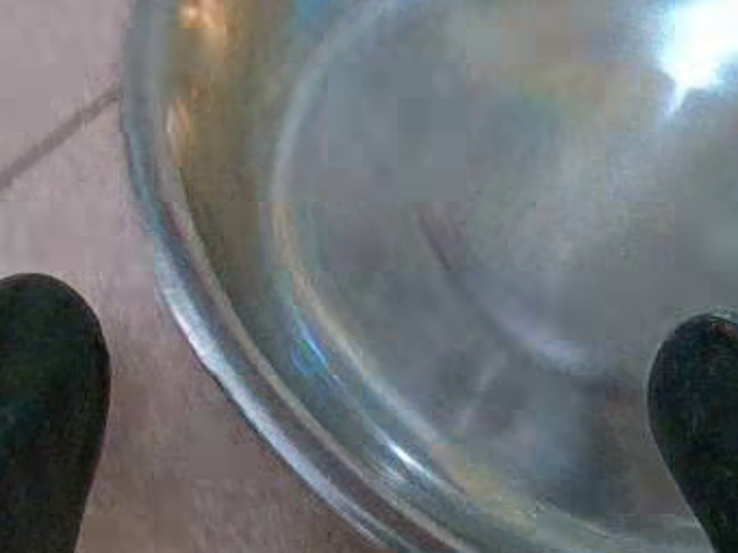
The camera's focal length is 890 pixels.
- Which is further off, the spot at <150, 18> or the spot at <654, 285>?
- the spot at <654, 285>
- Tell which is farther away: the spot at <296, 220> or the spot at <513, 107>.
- the spot at <513, 107>
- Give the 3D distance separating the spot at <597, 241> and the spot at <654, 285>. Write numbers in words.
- twelve millimetres
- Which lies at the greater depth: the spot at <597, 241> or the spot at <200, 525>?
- the spot at <597, 241>
